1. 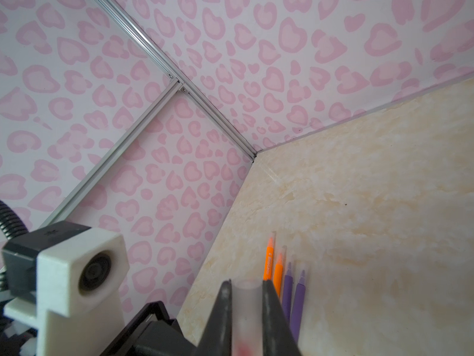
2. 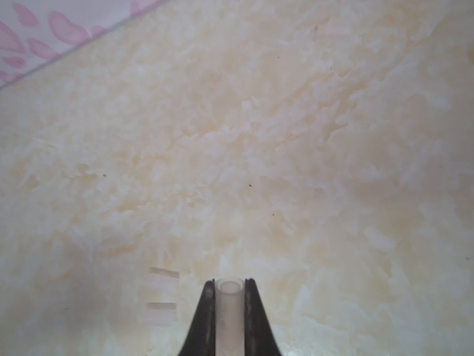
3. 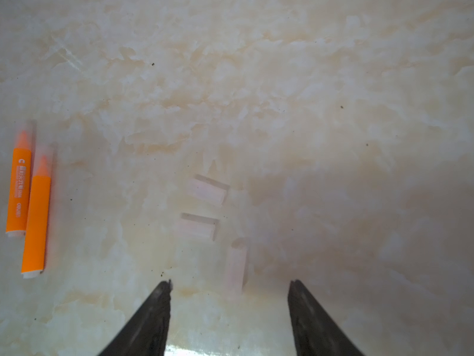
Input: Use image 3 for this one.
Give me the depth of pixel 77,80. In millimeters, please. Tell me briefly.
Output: Estimated at 253 mm.
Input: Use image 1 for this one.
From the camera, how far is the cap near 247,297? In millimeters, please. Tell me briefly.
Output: Somewhere near 87 mm.
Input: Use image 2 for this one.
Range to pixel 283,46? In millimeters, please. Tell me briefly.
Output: Pixel 283,46 sits about 253 mm away.
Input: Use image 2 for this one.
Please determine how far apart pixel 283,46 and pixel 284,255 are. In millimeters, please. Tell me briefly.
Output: Estimated: 232 mm.
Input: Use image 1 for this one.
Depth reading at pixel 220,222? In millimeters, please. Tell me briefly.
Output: It's 796 mm away.
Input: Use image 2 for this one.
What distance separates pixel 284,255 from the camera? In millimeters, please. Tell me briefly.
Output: About 206 mm from the camera.
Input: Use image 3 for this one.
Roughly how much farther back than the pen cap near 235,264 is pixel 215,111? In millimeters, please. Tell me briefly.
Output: Depth difference is 41 mm.
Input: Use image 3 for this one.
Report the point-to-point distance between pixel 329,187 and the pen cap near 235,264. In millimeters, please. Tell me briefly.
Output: The distance is about 100 mm.
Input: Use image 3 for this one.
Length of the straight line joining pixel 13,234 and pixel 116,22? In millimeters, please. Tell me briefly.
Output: That's roughly 276 mm.
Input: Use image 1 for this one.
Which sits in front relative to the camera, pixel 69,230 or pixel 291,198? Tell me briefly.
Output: Looks like pixel 69,230.
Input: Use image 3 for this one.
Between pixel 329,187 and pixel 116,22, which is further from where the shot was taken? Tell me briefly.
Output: I think pixel 116,22.
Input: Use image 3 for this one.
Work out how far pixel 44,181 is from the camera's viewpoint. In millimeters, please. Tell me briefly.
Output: Roughly 210 mm from the viewpoint.
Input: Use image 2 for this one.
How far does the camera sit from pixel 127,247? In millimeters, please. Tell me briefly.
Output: Roughly 250 mm from the viewpoint.
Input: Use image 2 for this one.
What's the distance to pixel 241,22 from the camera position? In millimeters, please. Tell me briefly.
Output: Maybe 277 mm.
